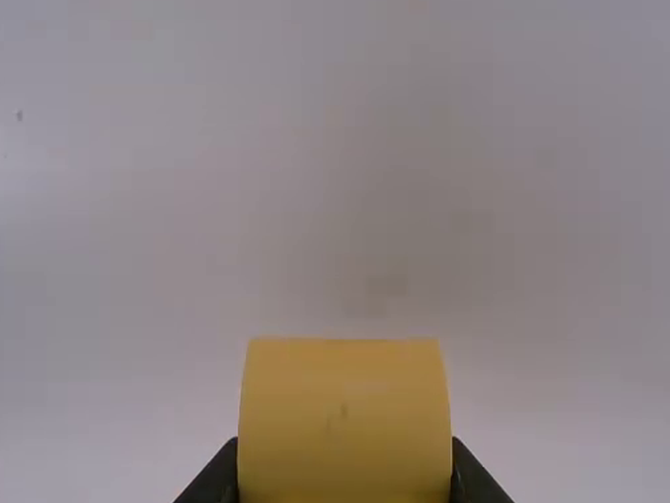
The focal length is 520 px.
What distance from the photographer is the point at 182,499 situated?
67 mm

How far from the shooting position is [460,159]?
0.446 feet

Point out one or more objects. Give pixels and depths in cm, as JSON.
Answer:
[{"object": "yellow block", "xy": [344, 403], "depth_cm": 7.8}]

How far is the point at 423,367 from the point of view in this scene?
85 mm

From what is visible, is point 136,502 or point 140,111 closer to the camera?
point 140,111

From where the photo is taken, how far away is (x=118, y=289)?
0.500 feet

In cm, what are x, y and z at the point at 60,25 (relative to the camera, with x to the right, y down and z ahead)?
(-7.2, -5.9, 13.8)

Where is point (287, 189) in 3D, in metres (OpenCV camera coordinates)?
(-0.013, -0.017, 0.142)

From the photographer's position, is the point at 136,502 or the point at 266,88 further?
the point at 136,502

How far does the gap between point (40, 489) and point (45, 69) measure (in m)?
0.135

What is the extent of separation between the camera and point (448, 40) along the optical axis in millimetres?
130

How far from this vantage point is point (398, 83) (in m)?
0.134

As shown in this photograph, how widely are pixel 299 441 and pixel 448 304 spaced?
7.9 centimetres

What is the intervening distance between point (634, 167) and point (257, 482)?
0.119 m

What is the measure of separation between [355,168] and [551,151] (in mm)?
50

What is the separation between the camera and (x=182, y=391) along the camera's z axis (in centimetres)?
15.8

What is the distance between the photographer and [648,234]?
136mm
